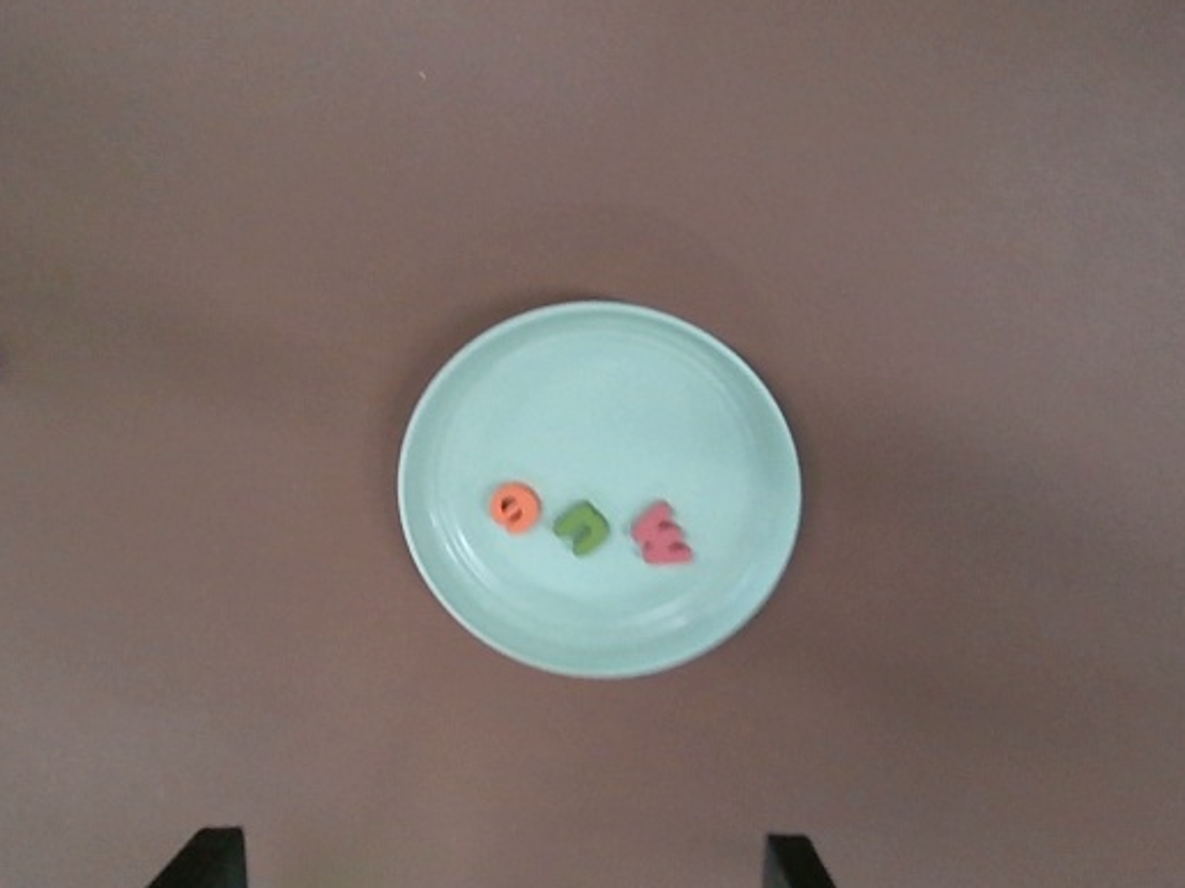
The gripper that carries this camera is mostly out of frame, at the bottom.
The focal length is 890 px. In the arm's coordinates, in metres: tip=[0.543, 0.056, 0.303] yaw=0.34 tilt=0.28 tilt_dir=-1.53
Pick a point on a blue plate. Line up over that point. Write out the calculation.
Blue plate: pixel (608, 406)
Going straight down, the gripper lands at: (595, 419)
Offset right in the image ≈ 0.007 m
Offset up in the image ≈ 0.007 m
Image right, in the arm's axes = (cos(yaw), sin(yaw)) = (cos(0.34), sin(0.34)) = (0.943, 0.333)
Image up, in the arm's axes = (-sin(yaw), cos(yaw)) = (-0.333, 0.943)
Move = offset right × image right + offset up × image up = 0.007 × (0.943, 0.333) + 0.007 × (-0.333, 0.943) = (0.004, 0.009) m
Target = tip + move = (0.543, 0.056) + (0.004, 0.009) = (0.547, 0.065) m
Distance to move = √(0.004² + 0.009²) = 0.010 m
Lined up to begin with (within 0.02 m)? 0.010 < 0.02, so yes
